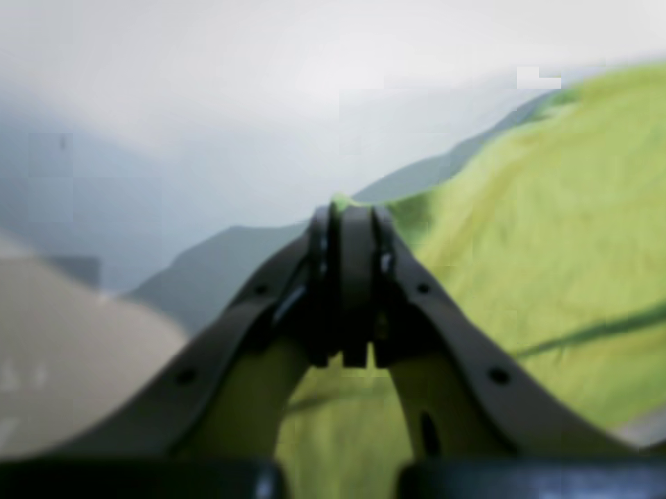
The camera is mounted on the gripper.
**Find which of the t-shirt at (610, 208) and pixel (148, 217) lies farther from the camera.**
The t-shirt at (610, 208).

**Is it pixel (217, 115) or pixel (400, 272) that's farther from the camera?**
Pixel (217, 115).

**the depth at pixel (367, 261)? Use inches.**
3.9 inches.

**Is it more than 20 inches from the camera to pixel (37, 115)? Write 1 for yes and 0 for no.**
0

